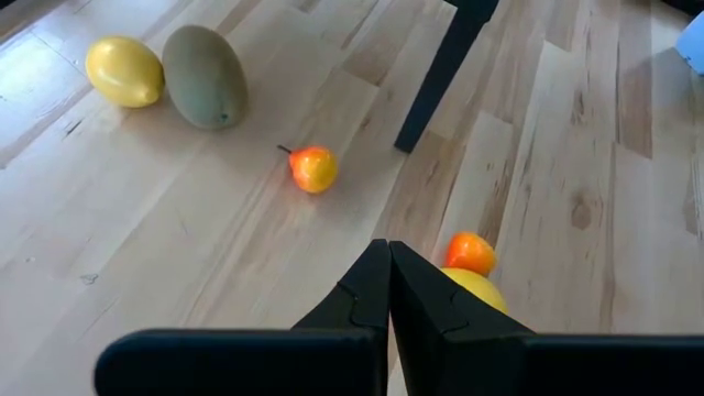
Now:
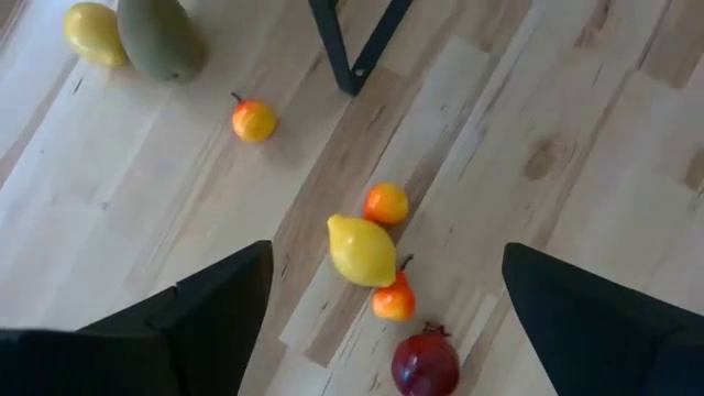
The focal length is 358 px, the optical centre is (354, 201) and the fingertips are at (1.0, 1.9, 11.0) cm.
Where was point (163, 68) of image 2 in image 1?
[214, 106]
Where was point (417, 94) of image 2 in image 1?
[464, 155]
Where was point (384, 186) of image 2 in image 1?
[465, 234]
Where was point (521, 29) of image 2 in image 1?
[530, 109]
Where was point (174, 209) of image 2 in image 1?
[204, 278]
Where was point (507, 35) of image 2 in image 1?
[521, 113]
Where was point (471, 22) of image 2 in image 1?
[492, 101]
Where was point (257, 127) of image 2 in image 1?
[324, 173]
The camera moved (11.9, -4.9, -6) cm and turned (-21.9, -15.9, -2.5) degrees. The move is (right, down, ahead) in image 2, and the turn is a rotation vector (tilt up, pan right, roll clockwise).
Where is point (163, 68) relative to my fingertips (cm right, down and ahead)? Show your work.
Match in image 1: (214, 106)
Lens distortion: small
With the camera's turn undone = (214, 106) rotated by (21.9, 15.9, 2.5) degrees = (313, -58)
Parallax in x = 313 - 163 = 150 px
Pixels from centre = 313 - 354 = -41 px
Depth = (focal length * move right - pixels from centre * move ahead) / parallax = (358 * 11.9 - (-41) * (-6)) / 150 = (4260.2 - 246) / 150 = 4014.2 / 150 = 26.8 cm
Right of the camera ~ -14.5 cm
Down from the camera ~ -10.0 cm
From the fingertips = (right, down, depth) - fingertips = (-14.5, -10.0, 26.8) - (1.0, 1.9, 11.0) = (-15.5, -11.9, 15.8) cm
Between the fingers? no
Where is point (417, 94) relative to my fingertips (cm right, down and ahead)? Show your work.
Match in image 1: (464, 155)
Lens distortion: small
With the camera's turn undone = (464, 155) rotated by (21.9, 15.9, 2.5) degrees = (621, -11)
Parallax in x = 621 - 417 = 204 px
Pixels from centre = 621 - 354 = 267 px
Depth = (focal length * move right - pixels from centre * move ahead) / parallax = (358 * 11.9 - 267 * (-6)) / 204 = (4260.2 - (-1602)) / 204 = 5862.2 / 204 = 28.7 cm
Right of the camera = (x - centre x) * depth / focal length = (417 - 354) * 28.7 / 358 = 5.1 cm
Down from the camera = (y - centre y) * depth / focal length = (94 - 201) * 28.7 / 358 = -8.6 cm
From the fingertips = (right, down, depth) - fingertips = (5.1, -8.6, 28.7) - (1.0, 1.9, 11.0) = (4.1, -10.5, 17.7) cm
Between the fingers? no
